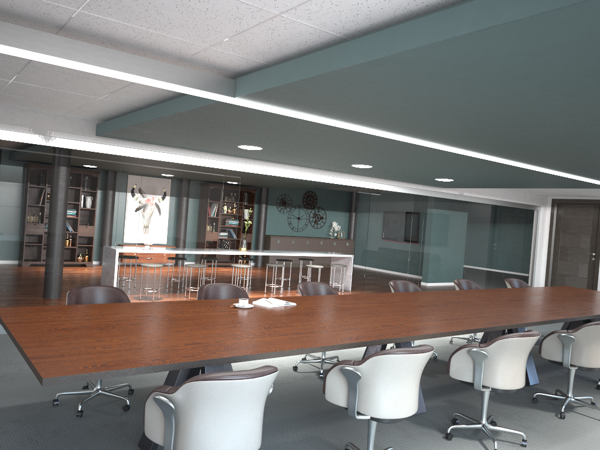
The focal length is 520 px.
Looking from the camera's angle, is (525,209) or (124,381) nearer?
(124,381)

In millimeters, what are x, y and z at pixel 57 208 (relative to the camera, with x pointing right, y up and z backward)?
(-2478, 164, -5302)

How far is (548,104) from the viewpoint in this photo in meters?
2.67

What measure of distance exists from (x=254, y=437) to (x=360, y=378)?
0.70 meters

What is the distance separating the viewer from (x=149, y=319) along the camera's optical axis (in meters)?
2.99

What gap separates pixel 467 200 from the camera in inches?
370

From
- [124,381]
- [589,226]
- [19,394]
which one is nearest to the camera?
[19,394]

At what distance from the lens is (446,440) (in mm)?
3333

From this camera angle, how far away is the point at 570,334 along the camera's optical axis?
3.92m

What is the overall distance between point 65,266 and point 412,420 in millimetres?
3785

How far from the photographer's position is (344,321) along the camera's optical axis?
337 cm

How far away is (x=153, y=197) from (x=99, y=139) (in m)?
0.86

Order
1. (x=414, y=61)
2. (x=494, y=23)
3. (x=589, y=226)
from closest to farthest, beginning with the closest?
(x=494, y=23) → (x=414, y=61) → (x=589, y=226)

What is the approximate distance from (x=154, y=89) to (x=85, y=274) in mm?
2632

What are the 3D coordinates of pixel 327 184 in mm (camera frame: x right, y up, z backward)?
(548, 791, -10236)

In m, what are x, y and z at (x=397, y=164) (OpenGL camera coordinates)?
(1.11, 0.68, -5.89)

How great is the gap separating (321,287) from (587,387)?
103 inches

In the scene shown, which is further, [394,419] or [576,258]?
[576,258]

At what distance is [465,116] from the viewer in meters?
3.09

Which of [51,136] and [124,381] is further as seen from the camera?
[51,136]

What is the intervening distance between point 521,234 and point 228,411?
986 centimetres

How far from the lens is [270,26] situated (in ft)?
7.58

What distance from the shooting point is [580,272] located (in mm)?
10371
